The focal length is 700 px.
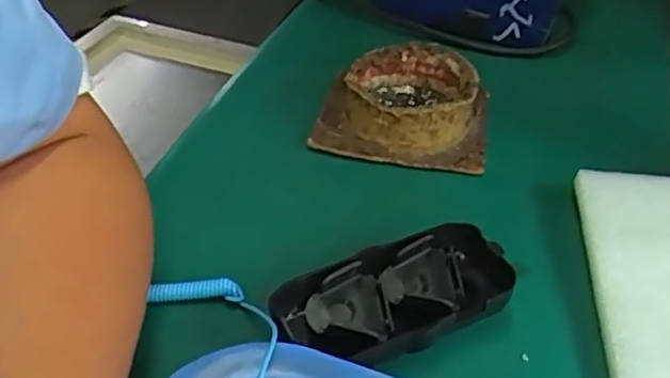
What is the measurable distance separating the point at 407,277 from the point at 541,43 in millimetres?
284

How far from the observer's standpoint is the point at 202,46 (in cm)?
99.4

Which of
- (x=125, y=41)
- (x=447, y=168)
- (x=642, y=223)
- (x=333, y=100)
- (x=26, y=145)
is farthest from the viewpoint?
(x=125, y=41)

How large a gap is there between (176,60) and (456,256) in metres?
0.755

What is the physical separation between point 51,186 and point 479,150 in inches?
9.95

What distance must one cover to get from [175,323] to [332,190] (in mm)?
152

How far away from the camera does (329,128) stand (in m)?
0.462

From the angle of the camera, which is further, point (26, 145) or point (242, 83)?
point (242, 83)

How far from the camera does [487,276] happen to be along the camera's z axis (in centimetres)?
34.8

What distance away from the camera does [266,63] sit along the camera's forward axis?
1.699ft

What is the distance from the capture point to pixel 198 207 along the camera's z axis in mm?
506

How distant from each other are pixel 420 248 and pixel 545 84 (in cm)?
28.3

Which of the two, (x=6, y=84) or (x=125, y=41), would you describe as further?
(x=125, y=41)

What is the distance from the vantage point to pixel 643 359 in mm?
310

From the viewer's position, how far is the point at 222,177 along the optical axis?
0.494 m

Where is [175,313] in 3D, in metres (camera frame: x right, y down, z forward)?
(-0.078, 0.061, 0.345)

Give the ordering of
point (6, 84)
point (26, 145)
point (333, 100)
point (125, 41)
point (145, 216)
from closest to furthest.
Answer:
point (6, 84)
point (26, 145)
point (145, 216)
point (333, 100)
point (125, 41)

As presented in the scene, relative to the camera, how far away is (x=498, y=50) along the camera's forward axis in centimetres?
55.3

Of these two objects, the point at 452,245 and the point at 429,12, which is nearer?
the point at 452,245

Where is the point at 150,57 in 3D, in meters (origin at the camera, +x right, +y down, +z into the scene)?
(-0.270, -0.194, 1.032)

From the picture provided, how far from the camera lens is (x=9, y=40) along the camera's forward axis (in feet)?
0.887

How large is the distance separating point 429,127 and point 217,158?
157 mm

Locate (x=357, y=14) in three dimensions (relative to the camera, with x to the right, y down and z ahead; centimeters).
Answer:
(2.0, -14.9, 60.1)
